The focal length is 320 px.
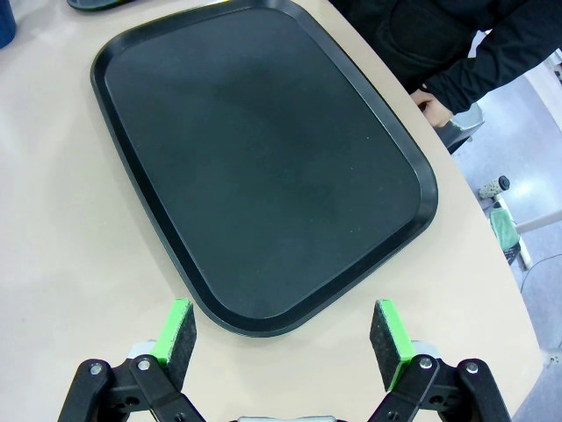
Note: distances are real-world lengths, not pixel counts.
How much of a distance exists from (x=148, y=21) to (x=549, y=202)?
8.043 feet

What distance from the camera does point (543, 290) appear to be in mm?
1433

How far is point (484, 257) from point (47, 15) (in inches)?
25.55

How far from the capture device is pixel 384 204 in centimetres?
29.6

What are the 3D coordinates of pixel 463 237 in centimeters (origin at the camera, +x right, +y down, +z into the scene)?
(20.5, 2.2, 31.6)

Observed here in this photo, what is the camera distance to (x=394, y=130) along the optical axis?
1.053ft

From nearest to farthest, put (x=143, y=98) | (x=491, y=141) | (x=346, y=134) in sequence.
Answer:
1. (x=143, y=98)
2. (x=346, y=134)
3. (x=491, y=141)

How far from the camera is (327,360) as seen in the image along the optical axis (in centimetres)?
24.7

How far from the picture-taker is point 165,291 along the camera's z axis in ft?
0.767

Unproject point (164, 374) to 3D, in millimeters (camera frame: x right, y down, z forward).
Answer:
(-36, 48, 84)

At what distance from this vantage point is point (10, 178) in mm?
222

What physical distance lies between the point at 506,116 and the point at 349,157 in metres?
2.227

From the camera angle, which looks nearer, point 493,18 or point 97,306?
point 97,306

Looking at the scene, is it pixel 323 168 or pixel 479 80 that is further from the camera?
pixel 479 80

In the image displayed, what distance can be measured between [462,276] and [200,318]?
10.61 inches

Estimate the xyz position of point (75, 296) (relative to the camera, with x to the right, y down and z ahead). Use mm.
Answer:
(-169, 64, 214)

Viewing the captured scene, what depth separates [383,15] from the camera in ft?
1.273

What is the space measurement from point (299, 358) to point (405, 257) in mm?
140

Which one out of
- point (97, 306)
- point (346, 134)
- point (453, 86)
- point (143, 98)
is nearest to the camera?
point (97, 306)

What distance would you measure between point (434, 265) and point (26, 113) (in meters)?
0.458

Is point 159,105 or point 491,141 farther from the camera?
point 491,141

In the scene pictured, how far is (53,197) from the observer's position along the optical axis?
0.230m

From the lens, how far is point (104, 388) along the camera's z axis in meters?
0.077
